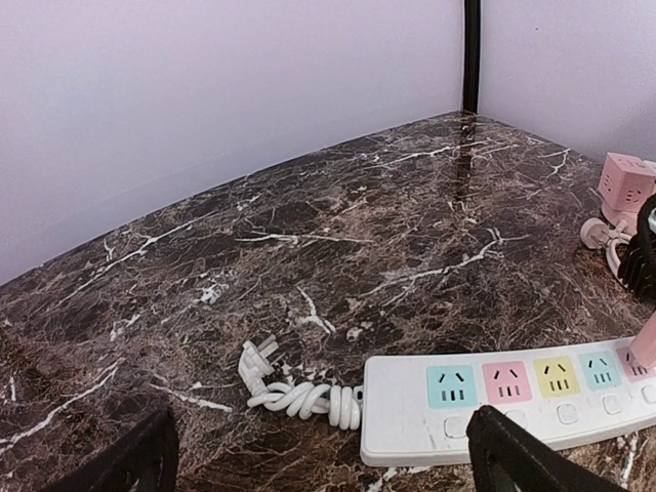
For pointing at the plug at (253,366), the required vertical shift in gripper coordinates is down.
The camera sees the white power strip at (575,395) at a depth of 0.190 m.
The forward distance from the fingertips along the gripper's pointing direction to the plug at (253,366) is 0.137 m.
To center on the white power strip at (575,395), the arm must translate right.
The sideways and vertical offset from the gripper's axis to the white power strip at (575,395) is 0.180 m to the right and 0.086 m down.
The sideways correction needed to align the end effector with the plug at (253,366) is 0.054 m to the left.
